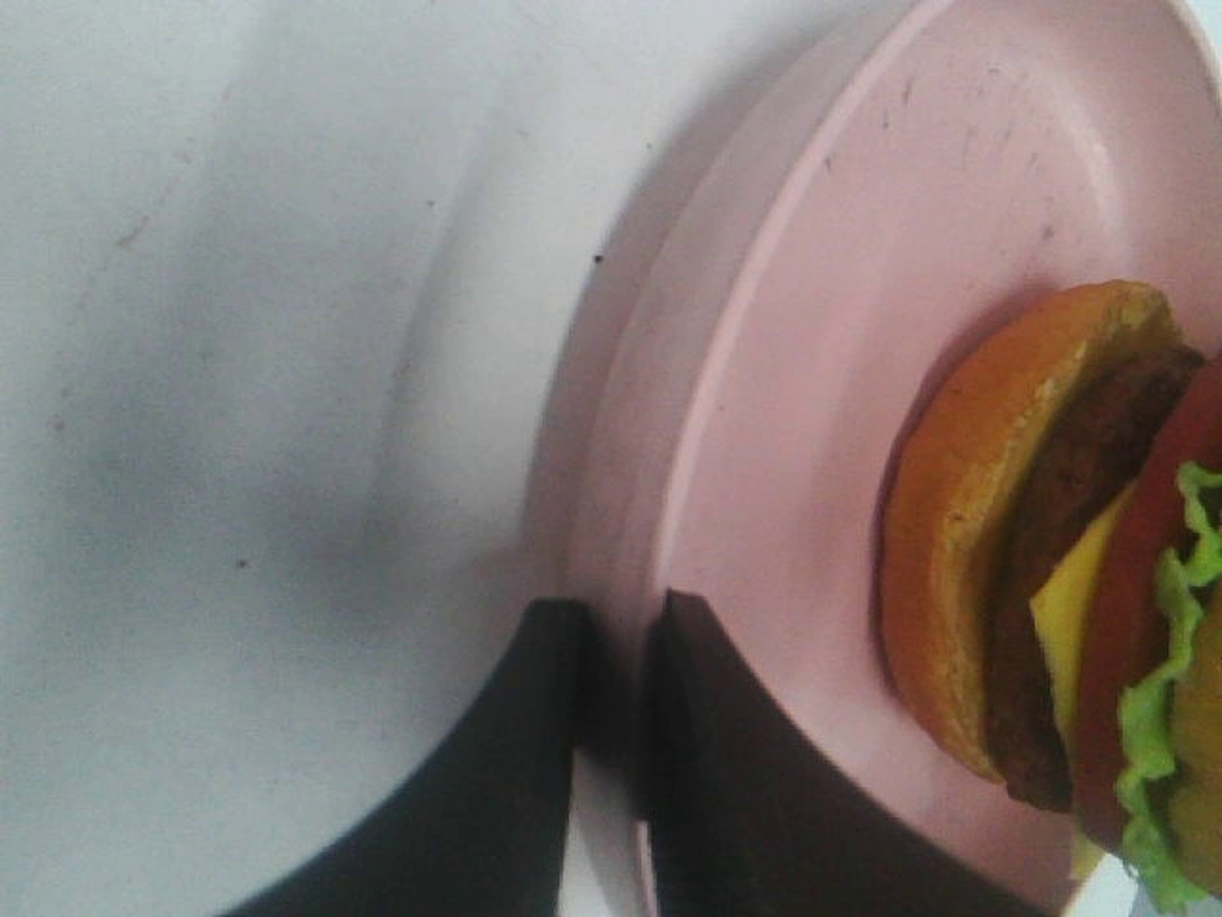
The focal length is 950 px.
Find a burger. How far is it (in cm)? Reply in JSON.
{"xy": [1051, 602], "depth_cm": 15.5}
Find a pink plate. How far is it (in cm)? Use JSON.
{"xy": [965, 157], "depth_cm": 18.4}
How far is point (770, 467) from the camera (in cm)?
16.9
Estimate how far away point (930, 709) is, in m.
0.185
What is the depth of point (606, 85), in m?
0.147
